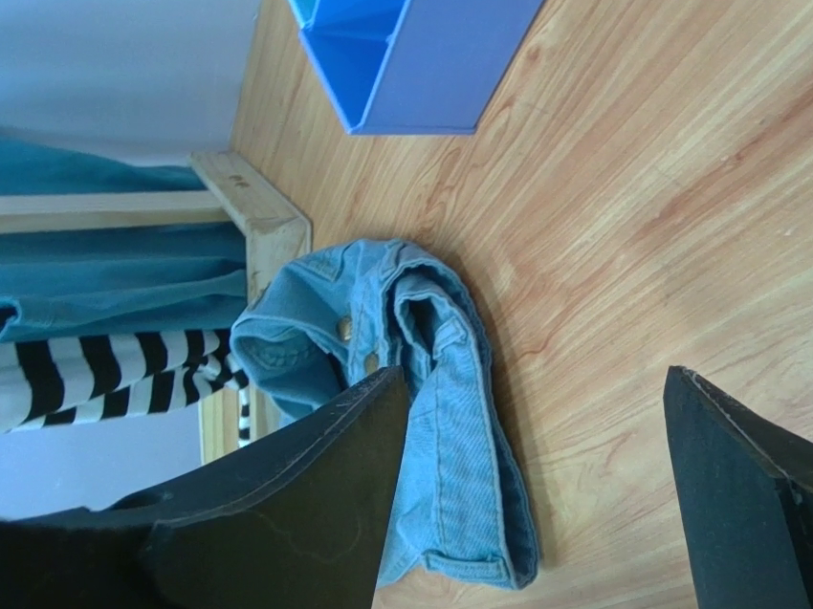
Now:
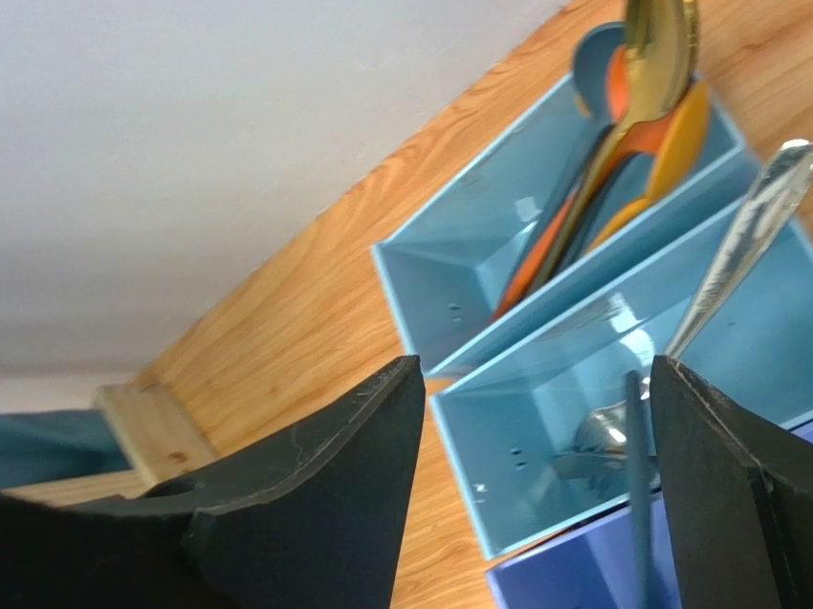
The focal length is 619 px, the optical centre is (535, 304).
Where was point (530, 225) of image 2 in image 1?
out of view
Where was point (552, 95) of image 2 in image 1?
out of view
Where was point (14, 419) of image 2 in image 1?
[130, 166]
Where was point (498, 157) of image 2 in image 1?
out of view
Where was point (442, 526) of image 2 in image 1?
hidden
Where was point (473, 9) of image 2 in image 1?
out of view
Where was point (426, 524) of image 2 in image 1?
hidden
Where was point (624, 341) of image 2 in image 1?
out of view
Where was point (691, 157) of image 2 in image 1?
out of view
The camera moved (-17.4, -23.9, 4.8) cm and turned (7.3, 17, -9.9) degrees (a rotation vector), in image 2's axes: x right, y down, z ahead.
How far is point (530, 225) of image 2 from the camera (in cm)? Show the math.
Same point in image 1: out of view, so can't triangulate
Depth by eye ≈ 33.7 cm
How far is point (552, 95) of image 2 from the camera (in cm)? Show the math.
Same point in image 1: out of view, so can't triangulate
Depth by eye ≈ 25.7 cm
